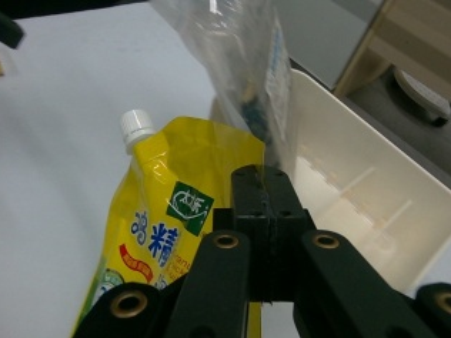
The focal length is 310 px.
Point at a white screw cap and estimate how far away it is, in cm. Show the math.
Pixel: (136, 123)
Opposite edges: (123, 134), (151, 128)
Size in the image = √((151 - 123)² + (134 - 128)²) = 29 px
Actual size ≈ 1.6 cm
Depth = focal length × actual size / size in the image = 310 × 1.6 / 29 = 17.1 cm
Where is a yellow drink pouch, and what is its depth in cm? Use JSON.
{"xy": [173, 187], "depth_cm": 15.8}
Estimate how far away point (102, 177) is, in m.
0.318
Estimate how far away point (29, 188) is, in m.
0.293
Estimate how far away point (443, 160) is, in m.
1.460
